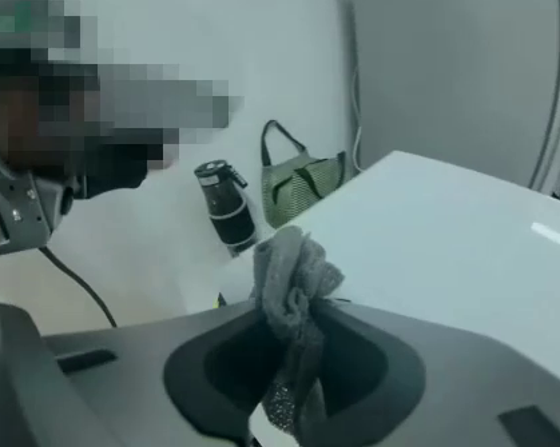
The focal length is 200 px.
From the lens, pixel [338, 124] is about 629mm away.
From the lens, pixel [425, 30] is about 269mm away.
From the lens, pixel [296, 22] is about 394mm away.
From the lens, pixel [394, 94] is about 430mm away.
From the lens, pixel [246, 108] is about 444mm away.
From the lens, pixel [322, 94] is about 544mm away.
